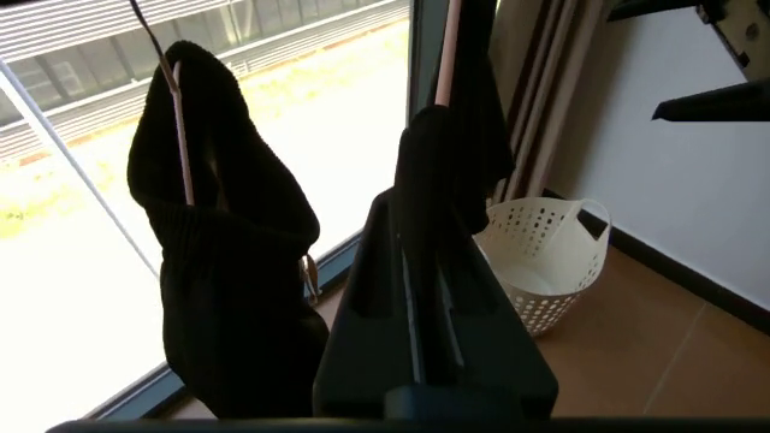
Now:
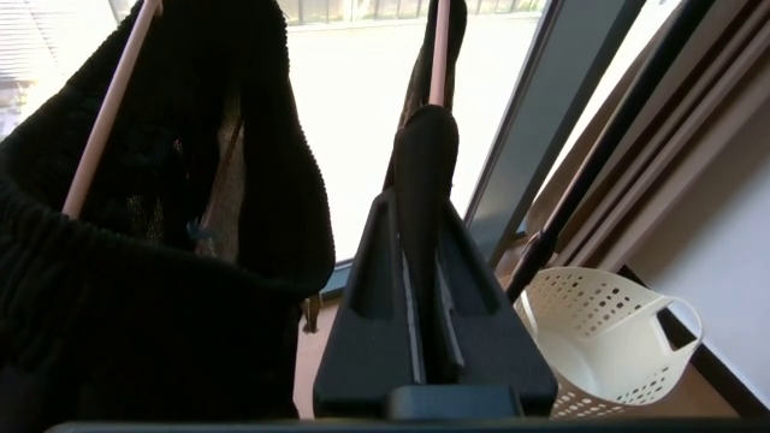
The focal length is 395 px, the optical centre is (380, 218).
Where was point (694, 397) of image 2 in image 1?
[629, 275]
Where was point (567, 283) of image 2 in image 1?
[504, 217]
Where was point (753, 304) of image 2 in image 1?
[645, 185]
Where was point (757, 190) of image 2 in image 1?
[616, 96]
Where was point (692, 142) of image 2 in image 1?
[558, 72]
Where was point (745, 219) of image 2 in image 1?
[617, 121]
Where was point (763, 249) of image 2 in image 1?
[636, 140]
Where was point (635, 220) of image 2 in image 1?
[539, 148]
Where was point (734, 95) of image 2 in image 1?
[573, 28]
